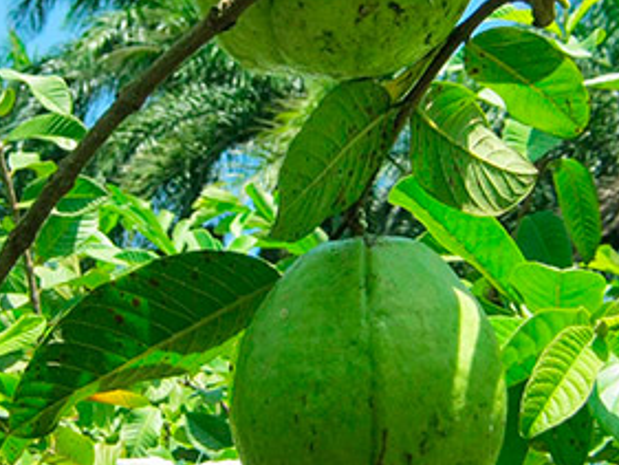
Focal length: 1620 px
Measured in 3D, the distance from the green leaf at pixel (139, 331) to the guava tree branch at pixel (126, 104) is 10.3 centimeters.
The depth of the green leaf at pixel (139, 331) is 53.9 centimeters.
